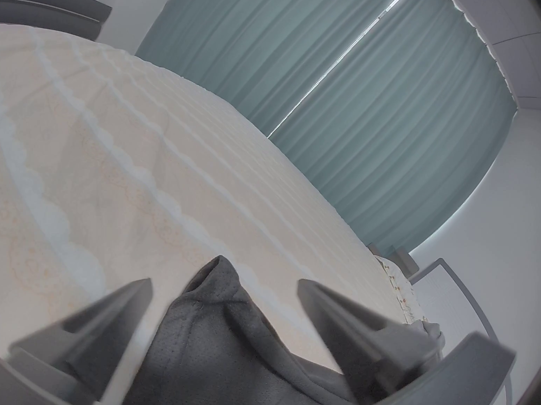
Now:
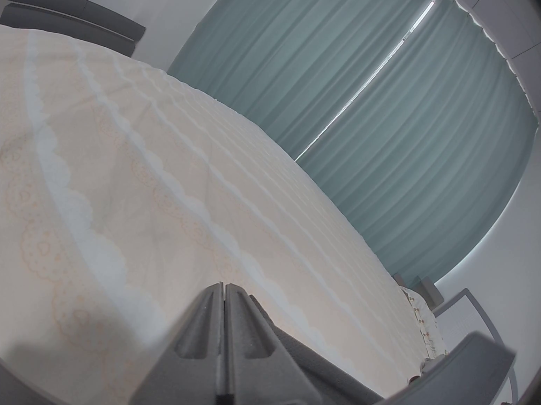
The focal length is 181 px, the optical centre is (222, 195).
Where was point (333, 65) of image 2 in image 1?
[306, 41]
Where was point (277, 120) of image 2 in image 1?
[249, 96]
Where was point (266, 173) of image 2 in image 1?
[228, 146]
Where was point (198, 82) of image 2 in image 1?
[168, 59]
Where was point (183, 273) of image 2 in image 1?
[123, 232]
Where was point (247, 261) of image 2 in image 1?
[192, 223]
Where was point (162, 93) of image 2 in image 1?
[121, 73]
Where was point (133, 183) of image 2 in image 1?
[82, 158]
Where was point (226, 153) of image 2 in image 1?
[185, 127]
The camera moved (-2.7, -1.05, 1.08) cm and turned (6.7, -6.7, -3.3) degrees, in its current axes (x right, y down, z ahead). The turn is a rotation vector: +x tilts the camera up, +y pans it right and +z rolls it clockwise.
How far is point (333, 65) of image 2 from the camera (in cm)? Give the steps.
Match in image 1: (306, 41)
Lens distortion: too large to triangulate
Depth ≈ 105.3 cm
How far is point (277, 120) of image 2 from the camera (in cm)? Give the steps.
Match in image 1: (249, 96)
Lens distortion: too large to triangulate
Depth ≈ 136.5 cm
